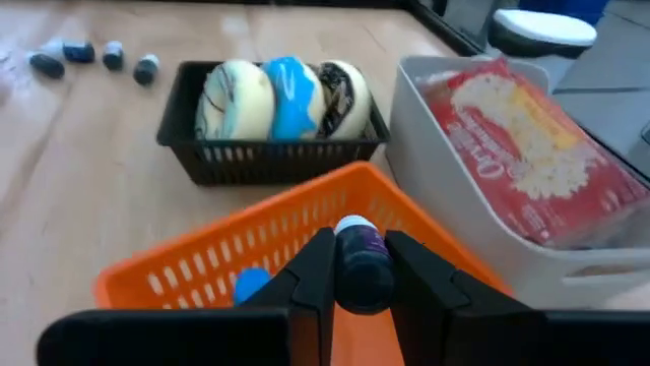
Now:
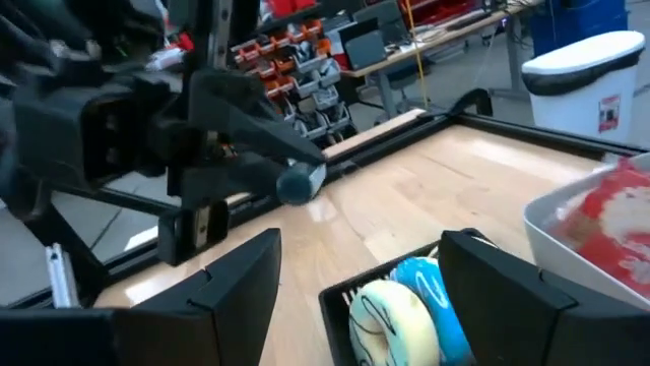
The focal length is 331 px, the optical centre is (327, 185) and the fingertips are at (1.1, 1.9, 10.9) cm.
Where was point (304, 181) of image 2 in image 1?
out of view
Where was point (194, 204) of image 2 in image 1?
out of view
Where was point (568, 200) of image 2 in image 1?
[443, 72]
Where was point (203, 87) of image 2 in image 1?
out of view
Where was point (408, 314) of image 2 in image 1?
[252, 88]
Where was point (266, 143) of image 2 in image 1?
out of view
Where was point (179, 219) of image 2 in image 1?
out of view
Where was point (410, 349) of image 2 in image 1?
[240, 116]
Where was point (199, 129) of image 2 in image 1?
out of view
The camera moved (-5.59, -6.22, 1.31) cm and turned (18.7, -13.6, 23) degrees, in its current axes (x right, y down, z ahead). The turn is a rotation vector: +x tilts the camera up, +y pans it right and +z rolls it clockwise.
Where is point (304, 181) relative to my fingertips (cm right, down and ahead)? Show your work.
In image 1: out of view, so can't triangulate
Depth by eye ≈ 15.9 cm
Right of the camera = (x − centre x) × depth / focal length = (304 − 327) × 15.9 / 331 = -1.1 cm
Down from the camera = (y − centre y) × depth / focal length = (181 − 185) × 15.9 / 331 = -0.2 cm
From the fingertips = (right, down, depth) − fingertips = (-1.1, -0.2, 15.9) − (1.1, 1.9, 10.9) = (-2.2, -2.1, 5.0) cm
Between the fingers? no
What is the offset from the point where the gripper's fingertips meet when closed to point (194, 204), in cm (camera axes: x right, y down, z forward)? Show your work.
In image 1: out of view, so can't triangulate
Depth by eye ≈ 19.6 cm
Right of the camera = (x − centre x) × depth / focal length = (194 − 327) × 19.6 / 331 = -7.9 cm
Down from the camera = (y − centre y) × depth / focal length = (204 − 185) × 19.6 / 331 = 1.1 cm
From the fingertips = (right, down, depth) − fingertips = (-7.9, 1.1, 19.6) − (1.1, 1.9, 10.9) = (-9.0, -0.8, 8.7) cm
Between the fingers? no
